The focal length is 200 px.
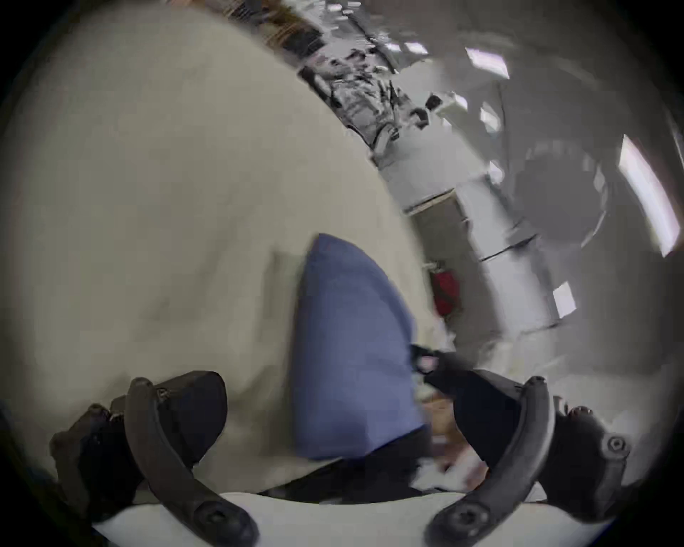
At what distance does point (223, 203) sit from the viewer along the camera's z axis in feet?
0.380

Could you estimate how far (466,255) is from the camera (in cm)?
104.7

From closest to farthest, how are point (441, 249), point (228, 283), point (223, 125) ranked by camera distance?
point (228, 283) → point (223, 125) → point (441, 249)

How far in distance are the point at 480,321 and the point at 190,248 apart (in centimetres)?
113.5

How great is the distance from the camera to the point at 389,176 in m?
3.110

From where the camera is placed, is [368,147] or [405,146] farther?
[405,146]

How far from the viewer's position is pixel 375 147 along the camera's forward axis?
2.324 meters

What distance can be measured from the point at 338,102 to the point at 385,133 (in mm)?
2417

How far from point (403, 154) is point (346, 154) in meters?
3.279

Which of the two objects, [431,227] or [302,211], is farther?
[431,227]

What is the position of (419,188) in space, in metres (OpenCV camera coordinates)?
(1.177, -1.307, 2.780)

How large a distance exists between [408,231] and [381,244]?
0.675 m

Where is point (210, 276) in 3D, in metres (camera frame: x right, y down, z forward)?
(-0.071, 0.001, 0.095)

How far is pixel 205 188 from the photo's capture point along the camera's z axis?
10.4 cm

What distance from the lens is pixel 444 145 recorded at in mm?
2634

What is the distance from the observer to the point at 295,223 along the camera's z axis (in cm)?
18.0

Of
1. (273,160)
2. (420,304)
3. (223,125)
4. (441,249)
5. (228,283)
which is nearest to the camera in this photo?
(228,283)

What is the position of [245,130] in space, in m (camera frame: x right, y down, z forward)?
(-0.098, -0.146, 0.156)

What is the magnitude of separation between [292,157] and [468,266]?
1120mm

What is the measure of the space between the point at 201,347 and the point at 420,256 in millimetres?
1162

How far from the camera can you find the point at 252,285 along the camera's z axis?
0.118 meters

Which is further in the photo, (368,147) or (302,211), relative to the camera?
(368,147)

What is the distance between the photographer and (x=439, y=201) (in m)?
1.311
